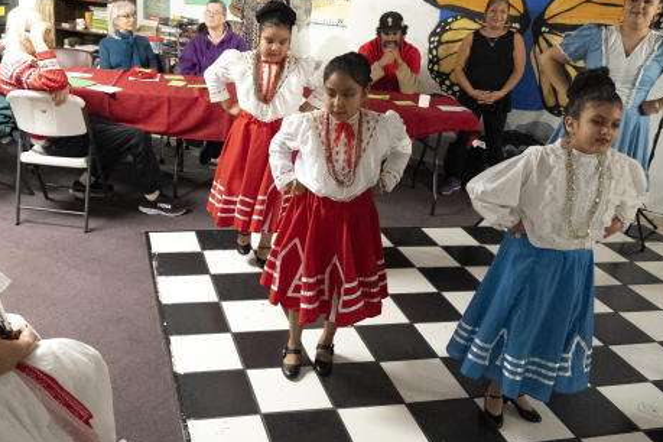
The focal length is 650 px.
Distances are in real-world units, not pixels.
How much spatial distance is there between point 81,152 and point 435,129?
250cm

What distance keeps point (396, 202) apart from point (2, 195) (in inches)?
121

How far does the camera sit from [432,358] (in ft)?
10.9

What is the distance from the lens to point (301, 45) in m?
6.78

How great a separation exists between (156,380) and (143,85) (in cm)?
261

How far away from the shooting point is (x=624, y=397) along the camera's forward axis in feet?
10.7

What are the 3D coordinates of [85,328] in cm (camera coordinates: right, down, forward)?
(-123, 53, 306)

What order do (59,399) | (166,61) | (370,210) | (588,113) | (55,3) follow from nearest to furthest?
(59,399)
(588,113)
(370,210)
(166,61)
(55,3)

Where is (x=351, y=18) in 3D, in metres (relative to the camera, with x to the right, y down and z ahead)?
(0.12, -1.88, 6.59)

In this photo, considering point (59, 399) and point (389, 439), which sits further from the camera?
point (389, 439)

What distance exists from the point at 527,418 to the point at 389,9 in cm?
444

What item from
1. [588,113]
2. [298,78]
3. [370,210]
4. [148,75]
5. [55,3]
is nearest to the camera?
[588,113]

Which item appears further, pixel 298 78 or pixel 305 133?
pixel 298 78

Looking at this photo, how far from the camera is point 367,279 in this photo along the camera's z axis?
297 centimetres

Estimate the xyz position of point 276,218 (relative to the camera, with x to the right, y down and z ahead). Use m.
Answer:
(-0.33, -0.01, 3.73)

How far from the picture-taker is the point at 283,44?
3552mm

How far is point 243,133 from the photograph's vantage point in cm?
391

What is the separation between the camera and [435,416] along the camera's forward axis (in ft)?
9.41

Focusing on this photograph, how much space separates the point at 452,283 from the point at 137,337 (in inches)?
78.2

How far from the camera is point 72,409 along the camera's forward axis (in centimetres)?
177

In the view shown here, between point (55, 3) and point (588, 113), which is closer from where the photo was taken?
point (588, 113)

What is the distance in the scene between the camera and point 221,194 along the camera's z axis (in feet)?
13.1

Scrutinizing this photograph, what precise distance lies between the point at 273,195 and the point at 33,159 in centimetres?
162
